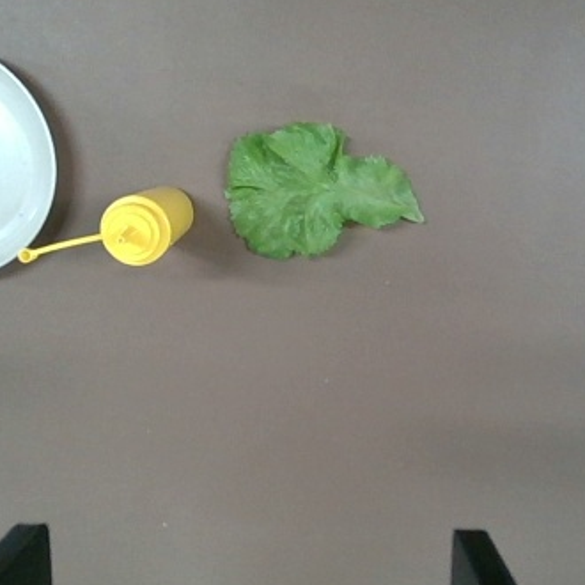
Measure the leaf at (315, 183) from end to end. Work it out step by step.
True size ≈ 14.1 cm
Opposite edges: (231, 211), (388, 160)
Size in the image = √((388 - 231)² + (211 - 160)²) = 165 px
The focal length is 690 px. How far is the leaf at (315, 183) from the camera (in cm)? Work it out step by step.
Distance = focal length · true size / size in the image = 690 · 14.1 / 165 = 59.0 cm
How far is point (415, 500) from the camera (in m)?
0.655
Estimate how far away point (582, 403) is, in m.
0.633
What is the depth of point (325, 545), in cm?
66.6
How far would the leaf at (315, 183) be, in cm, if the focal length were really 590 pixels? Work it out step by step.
Distance = focal length · true size / size in the image = 590 · 14.1 / 165 = 50.4 cm
